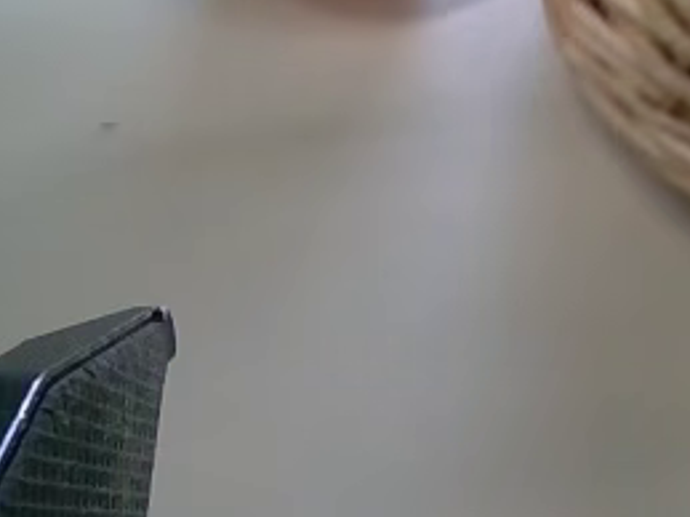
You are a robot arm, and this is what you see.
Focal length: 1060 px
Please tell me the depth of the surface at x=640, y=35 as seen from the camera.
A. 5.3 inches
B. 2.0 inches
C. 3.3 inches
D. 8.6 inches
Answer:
D. 8.6 inches
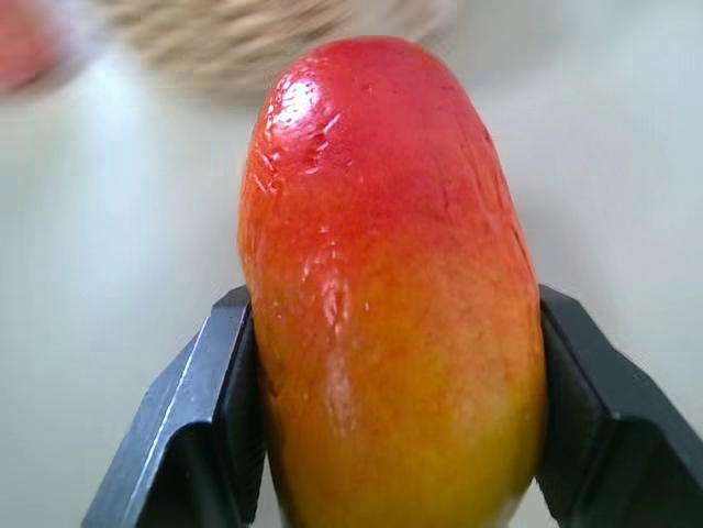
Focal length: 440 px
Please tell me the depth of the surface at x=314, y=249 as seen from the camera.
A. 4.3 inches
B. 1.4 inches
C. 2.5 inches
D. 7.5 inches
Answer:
C. 2.5 inches
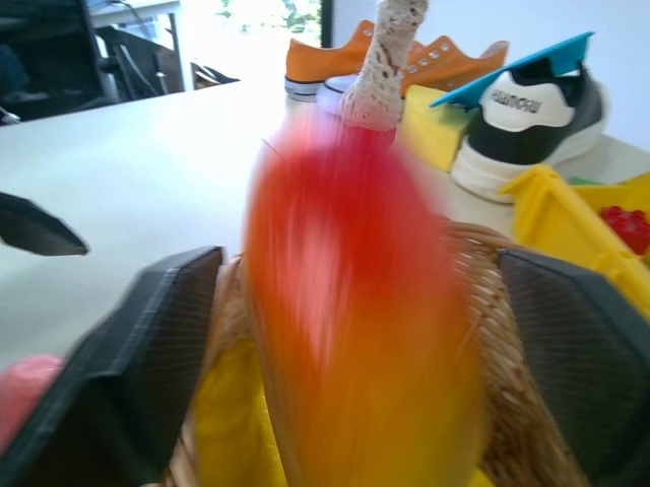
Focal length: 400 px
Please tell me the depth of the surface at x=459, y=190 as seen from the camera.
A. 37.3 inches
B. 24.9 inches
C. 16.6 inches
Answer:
C. 16.6 inches
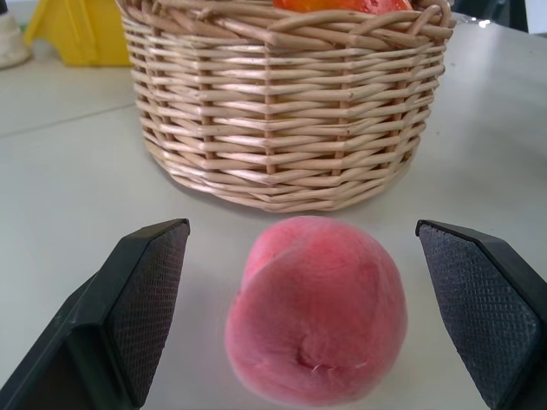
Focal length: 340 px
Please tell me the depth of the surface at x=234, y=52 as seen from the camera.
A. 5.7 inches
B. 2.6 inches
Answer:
A. 5.7 inches
